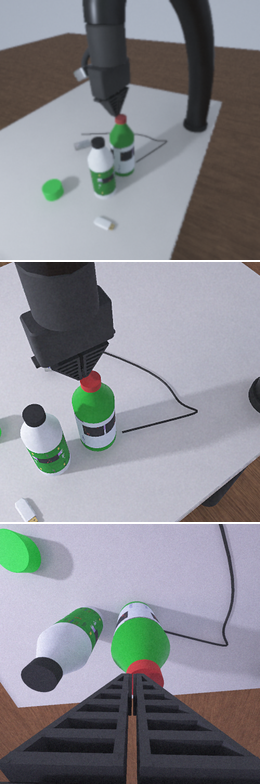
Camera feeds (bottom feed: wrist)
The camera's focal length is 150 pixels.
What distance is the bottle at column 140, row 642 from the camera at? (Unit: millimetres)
134 millimetres
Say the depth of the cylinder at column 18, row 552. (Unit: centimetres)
19.9 centimetres
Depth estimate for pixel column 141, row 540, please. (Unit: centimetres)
21.8 centimetres
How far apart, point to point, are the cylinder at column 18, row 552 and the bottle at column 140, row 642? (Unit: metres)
0.216 metres
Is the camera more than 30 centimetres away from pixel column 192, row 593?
no
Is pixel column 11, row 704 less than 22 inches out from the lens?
no
